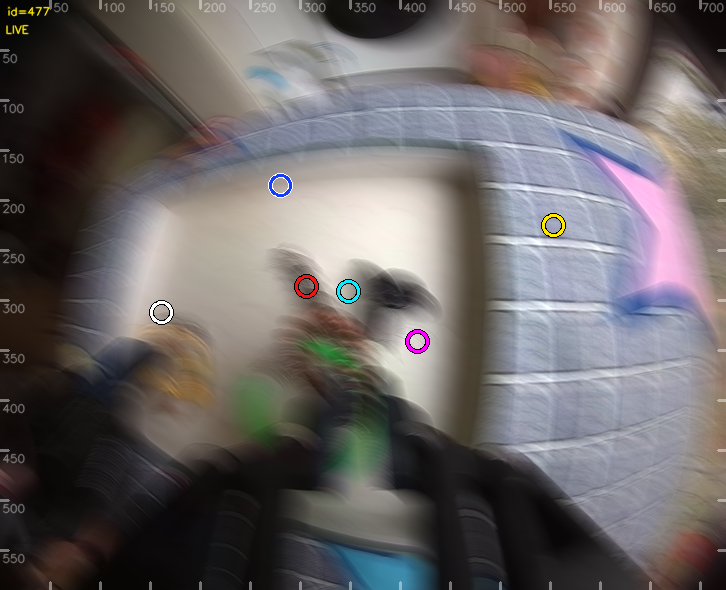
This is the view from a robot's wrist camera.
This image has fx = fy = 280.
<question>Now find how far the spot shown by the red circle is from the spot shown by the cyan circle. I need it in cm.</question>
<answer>approximately 2.4cm</answer>
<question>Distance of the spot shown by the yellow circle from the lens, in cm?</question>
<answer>approximately 13.4cm</answer>
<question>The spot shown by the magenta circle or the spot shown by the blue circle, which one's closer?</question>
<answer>the spot shown by the magenta circle</answer>
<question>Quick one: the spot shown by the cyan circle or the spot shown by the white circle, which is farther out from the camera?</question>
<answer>the spot shown by the white circle</answer>
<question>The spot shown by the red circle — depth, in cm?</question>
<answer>approximately 15.7cm</answer>
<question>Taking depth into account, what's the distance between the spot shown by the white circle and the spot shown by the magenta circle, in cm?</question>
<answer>approximately 21.2cm</answer>
